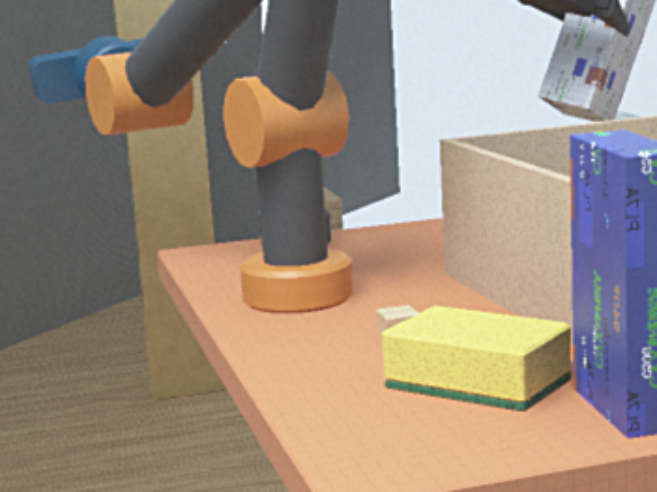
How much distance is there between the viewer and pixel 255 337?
101.8 cm

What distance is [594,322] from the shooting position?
2.656ft

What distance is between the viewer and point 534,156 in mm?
1159

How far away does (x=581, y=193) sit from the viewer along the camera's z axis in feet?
2.660

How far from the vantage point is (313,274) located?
1.068 m

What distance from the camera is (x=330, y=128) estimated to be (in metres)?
1.065

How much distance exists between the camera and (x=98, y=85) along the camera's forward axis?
1.214 m

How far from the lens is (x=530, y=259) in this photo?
99.6cm
